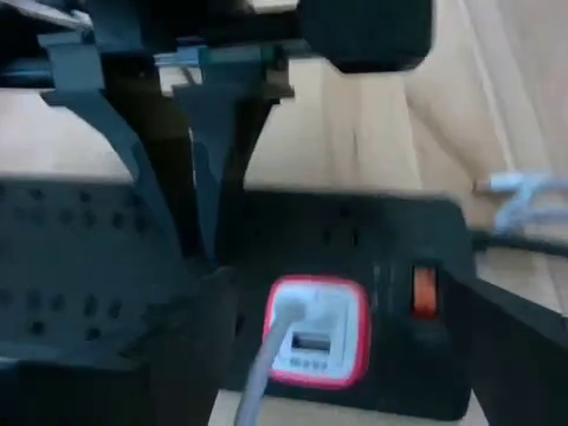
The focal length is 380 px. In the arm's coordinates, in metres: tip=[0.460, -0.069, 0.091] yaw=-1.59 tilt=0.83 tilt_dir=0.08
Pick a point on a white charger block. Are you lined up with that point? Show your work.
White charger block: pixel (323, 353)
Going straight down, the gripper lands at: (342, 300)
Gap right in the picture ~ -0.007 m
Gap up in the picture ~ -0.016 m
Picture right, in the arm's axes = (cos(yaw), sin(yaw)) = (cos(-1.59), sin(-1.59)) = (-0.019, -1.000)
Picture up, in the arm's axes = (-sin(yaw), cos(yaw)) = (1.000, -0.019)
Move = gap right * picture right + gap up * picture up = -0.007 * (-0.019, -1.000) + (-0.016) * (1.000, -0.019) = (-0.016, 0.007) m
Goal = tip + move = (0.460, -0.069) + (-0.016, 0.007) = (0.444, -0.062) m
Length of the move = sqrt((-0.016)**2 + 0.007**2) = 0.017 m
Lined up (within 0.02 m)? 0.017 < 0.02, so yes
